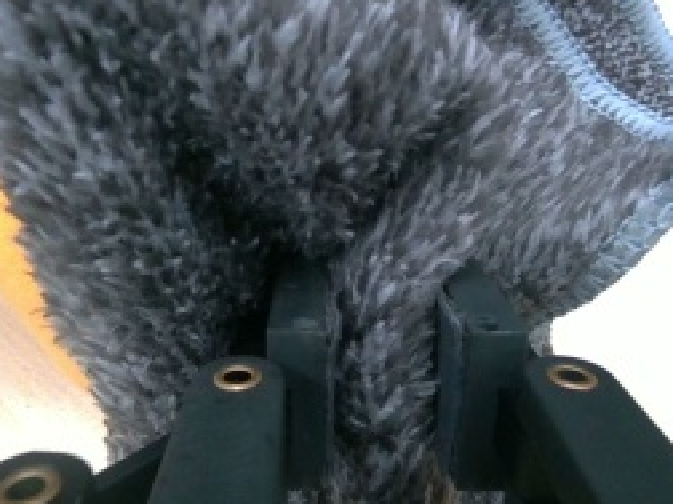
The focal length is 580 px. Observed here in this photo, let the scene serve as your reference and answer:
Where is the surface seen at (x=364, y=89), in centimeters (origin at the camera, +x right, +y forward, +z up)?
(0.4, 7.7, 2.2)

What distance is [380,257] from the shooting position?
0.280 ft

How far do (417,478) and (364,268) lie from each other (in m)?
0.032

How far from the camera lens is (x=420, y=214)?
0.086m

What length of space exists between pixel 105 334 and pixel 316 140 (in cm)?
4.1

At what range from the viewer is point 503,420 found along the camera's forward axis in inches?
2.98

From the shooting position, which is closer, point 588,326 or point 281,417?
point 281,417

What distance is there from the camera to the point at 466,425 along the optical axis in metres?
0.076

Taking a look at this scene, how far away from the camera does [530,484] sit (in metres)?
0.070

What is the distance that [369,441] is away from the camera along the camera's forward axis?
0.082 m

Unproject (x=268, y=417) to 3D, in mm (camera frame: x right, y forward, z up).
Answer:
(-7, 64, -18)

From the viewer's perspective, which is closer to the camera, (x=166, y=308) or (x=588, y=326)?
(x=166, y=308)

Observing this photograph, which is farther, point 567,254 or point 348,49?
point 567,254

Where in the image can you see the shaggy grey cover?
(292, 140)

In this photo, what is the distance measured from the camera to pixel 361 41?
0.245ft

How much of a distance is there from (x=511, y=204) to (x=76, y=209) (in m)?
0.066

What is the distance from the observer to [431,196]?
0.086 m

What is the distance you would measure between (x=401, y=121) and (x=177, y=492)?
0.179 feet
